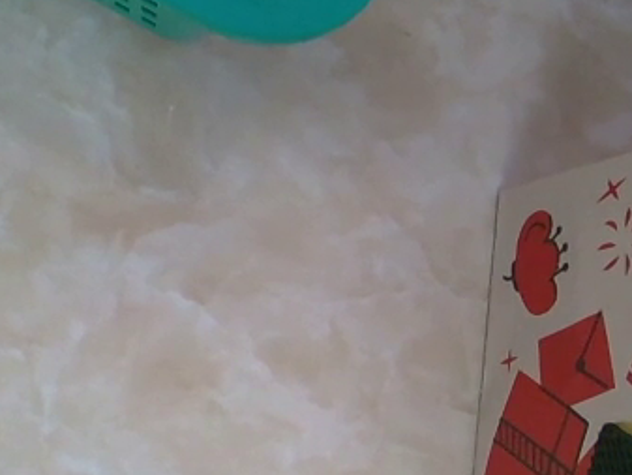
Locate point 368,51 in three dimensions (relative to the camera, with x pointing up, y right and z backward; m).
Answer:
(0.075, 0.021, -0.299)

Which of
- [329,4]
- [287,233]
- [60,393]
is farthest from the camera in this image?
[287,233]

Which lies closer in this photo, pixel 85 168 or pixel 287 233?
pixel 85 168

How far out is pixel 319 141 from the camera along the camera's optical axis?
0.940ft

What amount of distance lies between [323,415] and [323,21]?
0.491ft

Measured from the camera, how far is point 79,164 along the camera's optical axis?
255mm

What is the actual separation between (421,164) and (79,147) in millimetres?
133

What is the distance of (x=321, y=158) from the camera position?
0.285m

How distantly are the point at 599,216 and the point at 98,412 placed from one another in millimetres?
176

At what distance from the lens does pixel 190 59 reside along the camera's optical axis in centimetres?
27.4

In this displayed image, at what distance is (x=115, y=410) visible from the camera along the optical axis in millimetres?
248

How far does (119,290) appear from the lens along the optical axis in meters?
0.254

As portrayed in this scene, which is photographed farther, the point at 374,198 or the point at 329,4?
the point at 374,198

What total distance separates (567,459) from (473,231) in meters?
0.095

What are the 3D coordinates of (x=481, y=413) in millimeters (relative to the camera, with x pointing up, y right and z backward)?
(-65, 60, -289)

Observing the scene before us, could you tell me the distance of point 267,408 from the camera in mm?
265

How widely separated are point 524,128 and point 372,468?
15.0 centimetres

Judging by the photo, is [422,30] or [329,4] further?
[422,30]

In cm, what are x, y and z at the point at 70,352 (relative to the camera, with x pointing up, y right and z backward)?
(-3.9, -8.4, -24.6)

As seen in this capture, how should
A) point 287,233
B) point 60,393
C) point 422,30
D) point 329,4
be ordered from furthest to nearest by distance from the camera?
point 422,30
point 287,233
point 60,393
point 329,4

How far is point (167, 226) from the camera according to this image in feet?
0.862

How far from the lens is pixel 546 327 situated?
0.261 meters
